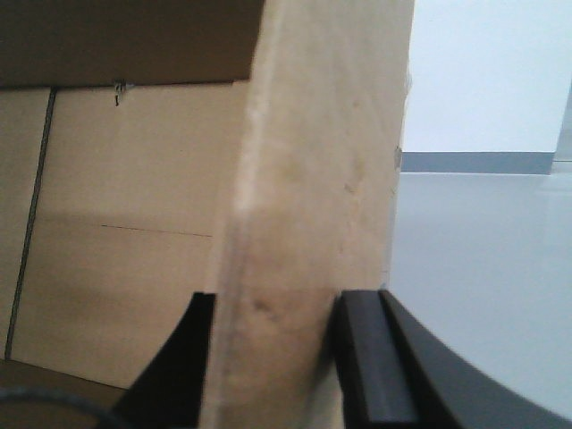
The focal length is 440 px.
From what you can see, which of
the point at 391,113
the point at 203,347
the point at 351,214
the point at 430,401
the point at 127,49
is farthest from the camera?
the point at 127,49

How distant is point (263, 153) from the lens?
76mm

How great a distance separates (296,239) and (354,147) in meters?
0.050

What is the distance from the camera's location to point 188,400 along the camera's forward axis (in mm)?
84

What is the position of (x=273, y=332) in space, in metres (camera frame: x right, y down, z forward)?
(-0.002, 0.023, 0.077)

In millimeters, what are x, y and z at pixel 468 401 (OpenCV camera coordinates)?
(26, 29, 65)

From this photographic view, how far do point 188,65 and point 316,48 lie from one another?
0.289m

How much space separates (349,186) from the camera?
0.123 meters

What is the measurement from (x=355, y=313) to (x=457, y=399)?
3.2 centimetres

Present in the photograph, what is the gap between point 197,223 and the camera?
37.1 cm

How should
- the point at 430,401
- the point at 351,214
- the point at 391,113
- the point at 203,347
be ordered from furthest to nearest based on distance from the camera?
the point at 391,113
the point at 351,214
the point at 203,347
the point at 430,401

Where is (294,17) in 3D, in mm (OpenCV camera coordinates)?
(1, -34, 84)

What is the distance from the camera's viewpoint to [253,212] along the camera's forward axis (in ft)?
0.237

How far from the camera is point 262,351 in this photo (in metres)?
0.076

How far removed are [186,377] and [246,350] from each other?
2.0 centimetres

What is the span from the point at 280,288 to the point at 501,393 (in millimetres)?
38

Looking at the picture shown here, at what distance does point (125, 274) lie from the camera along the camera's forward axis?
1.263 ft

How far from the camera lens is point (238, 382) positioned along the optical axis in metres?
0.071

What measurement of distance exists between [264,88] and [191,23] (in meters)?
0.243

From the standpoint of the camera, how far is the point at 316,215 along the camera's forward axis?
0.095 metres

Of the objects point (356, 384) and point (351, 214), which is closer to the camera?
point (356, 384)

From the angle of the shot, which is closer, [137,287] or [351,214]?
[351,214]

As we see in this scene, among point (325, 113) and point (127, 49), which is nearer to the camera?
point (325, 113)
